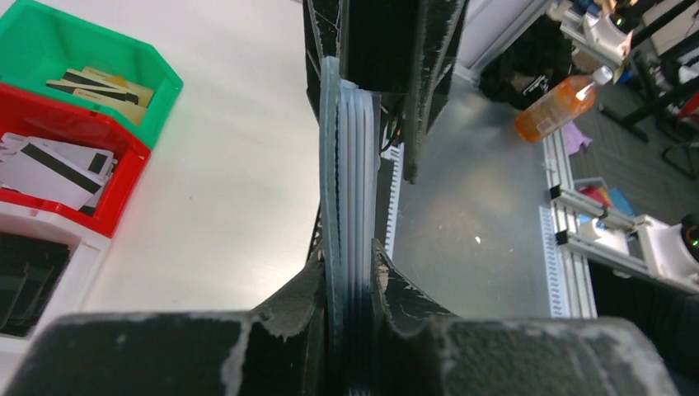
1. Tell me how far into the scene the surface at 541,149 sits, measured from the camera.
I'd say 85.8 cm.
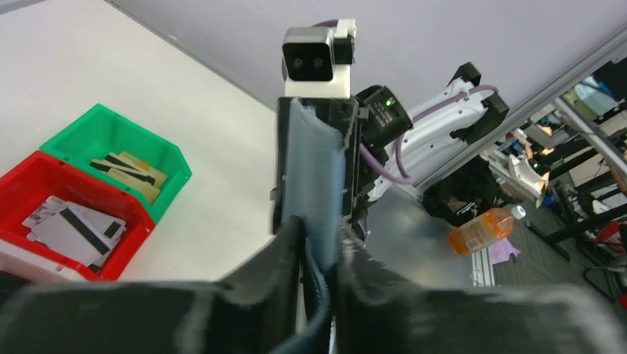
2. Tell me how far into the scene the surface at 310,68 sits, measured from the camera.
I'd say 28.8 cm.
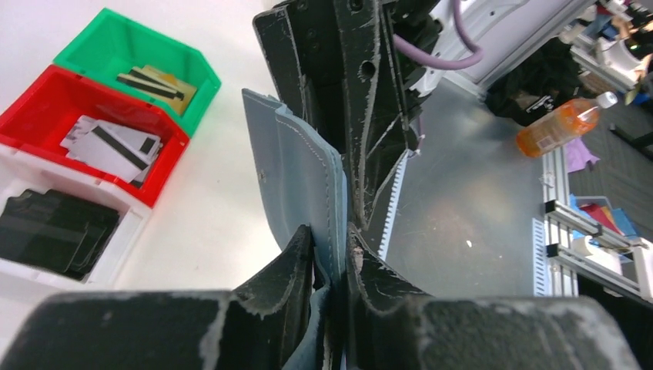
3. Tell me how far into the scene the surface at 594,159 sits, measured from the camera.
I'd say 255.9 cm.
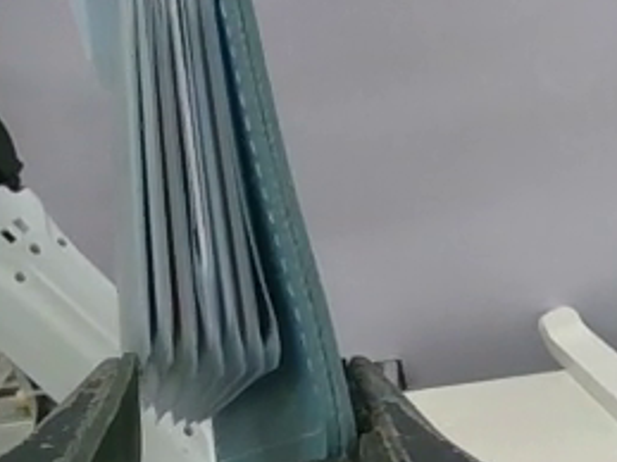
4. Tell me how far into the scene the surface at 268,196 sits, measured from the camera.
I'd say 12.8 cm.
